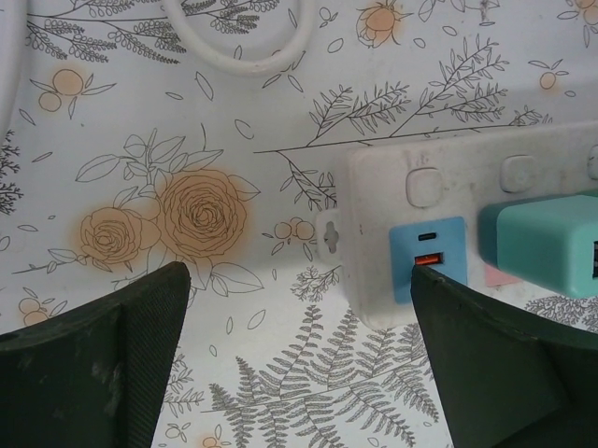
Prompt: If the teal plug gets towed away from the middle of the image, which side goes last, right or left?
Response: Left.

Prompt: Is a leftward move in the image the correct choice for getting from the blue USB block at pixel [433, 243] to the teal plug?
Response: No.

